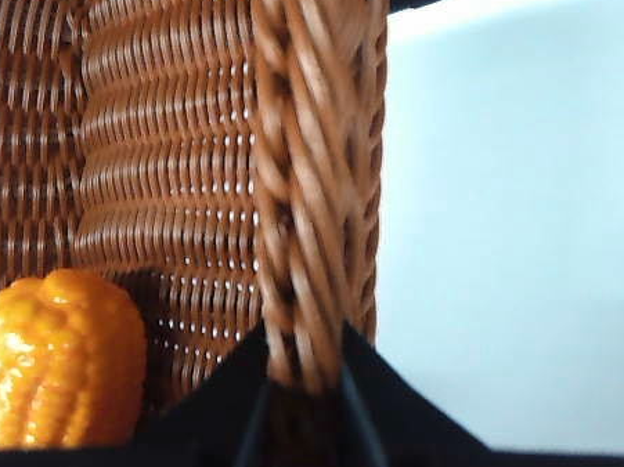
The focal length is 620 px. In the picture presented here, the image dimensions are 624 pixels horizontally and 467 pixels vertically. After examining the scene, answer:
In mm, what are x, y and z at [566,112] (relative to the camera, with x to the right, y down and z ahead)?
(147, -70, 361)

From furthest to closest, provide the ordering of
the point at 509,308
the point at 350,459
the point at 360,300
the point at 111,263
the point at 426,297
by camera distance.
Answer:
the point at 426,297
the point at 509,308
the point at 111,263
the point at 360,300
the point at 350,459

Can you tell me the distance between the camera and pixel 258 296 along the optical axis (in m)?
0.181

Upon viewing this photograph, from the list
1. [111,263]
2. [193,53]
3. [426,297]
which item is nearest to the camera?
[193,53]

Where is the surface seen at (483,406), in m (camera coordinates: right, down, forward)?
(0.088, 0.089, 0.326)

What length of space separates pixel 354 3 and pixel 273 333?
0.059 m

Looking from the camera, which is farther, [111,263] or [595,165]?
[595,165]

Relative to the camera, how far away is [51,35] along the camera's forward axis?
0.777ft

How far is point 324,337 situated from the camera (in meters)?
0.106

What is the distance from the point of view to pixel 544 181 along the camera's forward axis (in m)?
0.353

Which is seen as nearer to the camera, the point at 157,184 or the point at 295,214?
the point at 295,214

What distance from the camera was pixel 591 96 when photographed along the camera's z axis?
35.7 cm

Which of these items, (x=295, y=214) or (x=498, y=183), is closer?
(x=295, y=214)

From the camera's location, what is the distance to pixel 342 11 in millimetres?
103

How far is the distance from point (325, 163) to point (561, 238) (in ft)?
0.876

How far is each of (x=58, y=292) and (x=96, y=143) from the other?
7.0cm

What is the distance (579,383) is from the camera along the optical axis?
30.4 cm

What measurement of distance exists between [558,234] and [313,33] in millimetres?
272

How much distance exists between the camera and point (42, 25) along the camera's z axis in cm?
23.4

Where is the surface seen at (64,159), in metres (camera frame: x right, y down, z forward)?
(-0.096, -0.029, 0.241)

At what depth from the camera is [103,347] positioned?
18.9 centimetres

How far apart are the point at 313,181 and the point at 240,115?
9.0 centimetres

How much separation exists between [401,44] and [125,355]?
34.2cm
